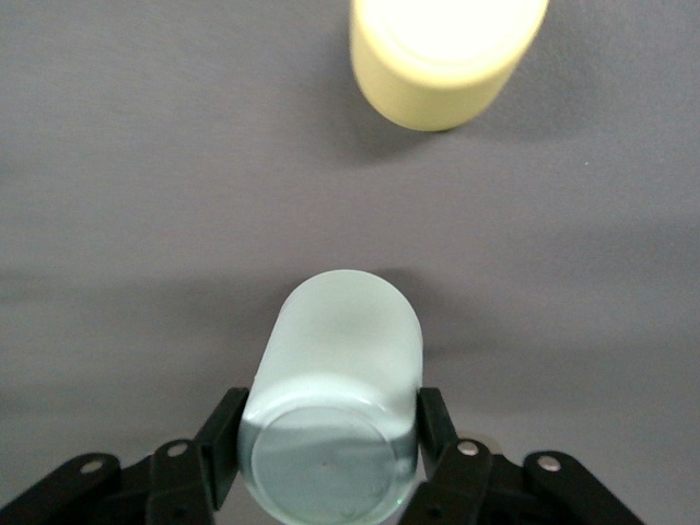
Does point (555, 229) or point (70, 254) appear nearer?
point (555, 229)

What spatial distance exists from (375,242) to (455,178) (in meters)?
0.052

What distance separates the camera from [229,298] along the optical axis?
0.788 feet

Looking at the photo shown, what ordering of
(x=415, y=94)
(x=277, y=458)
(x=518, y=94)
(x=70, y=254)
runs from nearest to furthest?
(x=277, y=458) → (x=415, y=94) → (x=518, y=94) → (x=70, y=254)

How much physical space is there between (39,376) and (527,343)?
298 millimetres

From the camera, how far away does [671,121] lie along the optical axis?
199 millimetres

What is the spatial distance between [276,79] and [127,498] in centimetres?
18.2

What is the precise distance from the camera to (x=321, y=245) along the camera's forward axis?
8.97 inches

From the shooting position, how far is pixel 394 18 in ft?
0.396

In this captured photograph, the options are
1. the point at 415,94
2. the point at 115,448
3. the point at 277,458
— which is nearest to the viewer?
the point at 277,458

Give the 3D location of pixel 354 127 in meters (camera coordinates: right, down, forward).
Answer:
(0.001, -0.068, 0.210)

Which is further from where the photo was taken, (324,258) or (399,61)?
(324,258)

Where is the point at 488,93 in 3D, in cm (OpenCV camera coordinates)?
(5.2, -6.6, 16.3)

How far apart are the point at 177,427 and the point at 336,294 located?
0.166m

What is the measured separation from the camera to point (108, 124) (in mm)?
219

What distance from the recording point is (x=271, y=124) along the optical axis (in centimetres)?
21.3

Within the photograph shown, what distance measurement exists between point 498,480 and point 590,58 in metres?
0.189

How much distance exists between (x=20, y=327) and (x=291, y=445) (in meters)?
0.230

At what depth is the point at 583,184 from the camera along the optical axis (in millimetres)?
209

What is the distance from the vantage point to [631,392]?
0.237 meters

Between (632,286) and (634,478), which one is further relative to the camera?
(634,478)

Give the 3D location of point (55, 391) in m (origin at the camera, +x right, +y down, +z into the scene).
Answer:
(-0.190, 0.081, 0.267)

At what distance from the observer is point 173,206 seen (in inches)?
9.00
